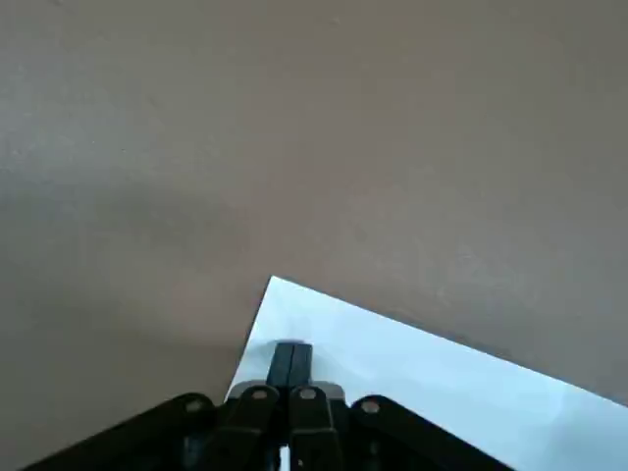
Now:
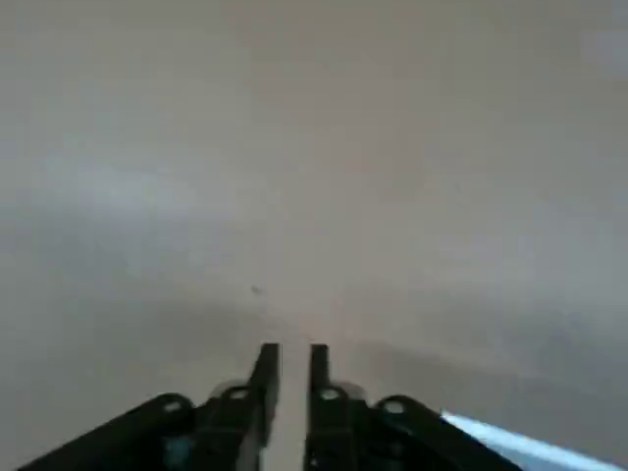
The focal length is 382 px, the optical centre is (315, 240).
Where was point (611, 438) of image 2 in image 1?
[495, 308]
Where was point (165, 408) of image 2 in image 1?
on the gripper
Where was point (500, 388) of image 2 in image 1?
[355, 234]
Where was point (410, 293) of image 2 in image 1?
[229, 83]
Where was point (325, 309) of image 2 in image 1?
[86, 94]
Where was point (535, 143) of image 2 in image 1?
out of view
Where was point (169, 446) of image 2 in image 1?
on the gripper
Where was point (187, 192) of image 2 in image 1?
out of view
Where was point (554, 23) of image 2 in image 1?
out of view
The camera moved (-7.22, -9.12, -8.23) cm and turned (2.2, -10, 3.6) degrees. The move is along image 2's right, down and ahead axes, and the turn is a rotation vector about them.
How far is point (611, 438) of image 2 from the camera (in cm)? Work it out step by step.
In image 1: (495, 308)
Lens distortion: small
Without the rotation = (495, 308) rotated by (-2.2, 10, -3.6) degrees = (592, 316)
Parallax in y = 316 - 438 = -122 px
Pixels from centre = 316 - 240 = 76 px
Depth = (focal length * move down - pixels from centre * move ahead) / parallax = (382 * (-9.12) - 76 * (-8.23)) / (-122) = (-3483.84 - (-625.48)) / (-122) = -2858.36 / (-122) = 23.4 cm
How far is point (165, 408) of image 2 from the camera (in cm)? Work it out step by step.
In image 1: it moves with the camera, so can't triangulate
Depth ~ 10.2 cm
